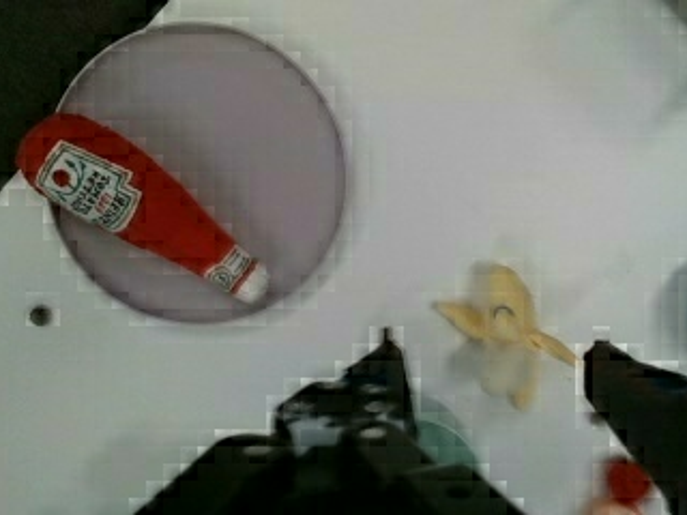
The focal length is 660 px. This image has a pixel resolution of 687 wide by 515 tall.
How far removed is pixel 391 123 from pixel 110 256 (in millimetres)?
264

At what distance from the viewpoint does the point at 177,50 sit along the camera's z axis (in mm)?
568

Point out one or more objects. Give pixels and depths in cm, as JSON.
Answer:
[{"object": "white table", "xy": [505, 129], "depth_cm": 57.0}, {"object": "pale yellow banana", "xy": [499, 316], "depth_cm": 56.7}]

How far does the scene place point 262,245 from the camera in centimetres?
56.6

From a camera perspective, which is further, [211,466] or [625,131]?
[625,131]

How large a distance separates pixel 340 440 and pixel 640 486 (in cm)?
54.1

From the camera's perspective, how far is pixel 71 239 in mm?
566

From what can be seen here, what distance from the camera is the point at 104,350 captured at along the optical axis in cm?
57.5

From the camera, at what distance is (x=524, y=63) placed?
0.573 m

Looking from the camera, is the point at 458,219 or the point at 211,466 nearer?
the point at 211,466

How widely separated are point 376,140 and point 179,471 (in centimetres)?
32.9

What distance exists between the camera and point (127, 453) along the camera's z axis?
57.4cm

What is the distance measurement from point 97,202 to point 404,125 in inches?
10.15

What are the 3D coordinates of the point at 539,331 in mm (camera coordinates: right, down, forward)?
(170, 64, 568)

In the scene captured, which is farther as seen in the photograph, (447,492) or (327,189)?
(327,189)

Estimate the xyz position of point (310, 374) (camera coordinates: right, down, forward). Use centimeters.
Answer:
(-2.8, 10.0, 57.0)

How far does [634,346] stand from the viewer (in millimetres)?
566

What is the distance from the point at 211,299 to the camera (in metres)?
0.567
